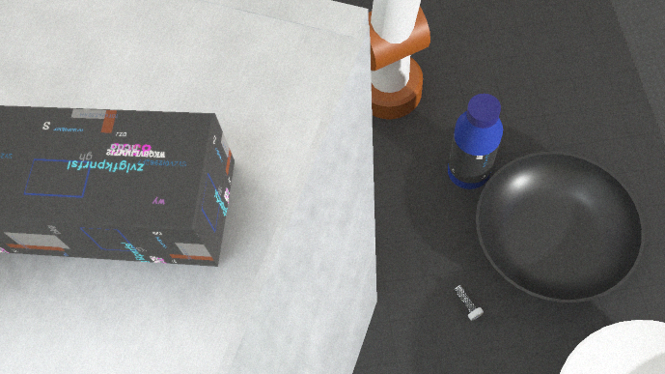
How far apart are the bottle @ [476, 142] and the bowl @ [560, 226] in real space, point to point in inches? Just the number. 5.6
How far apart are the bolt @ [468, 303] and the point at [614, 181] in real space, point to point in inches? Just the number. 7.6
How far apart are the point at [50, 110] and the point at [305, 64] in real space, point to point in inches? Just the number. 4.3
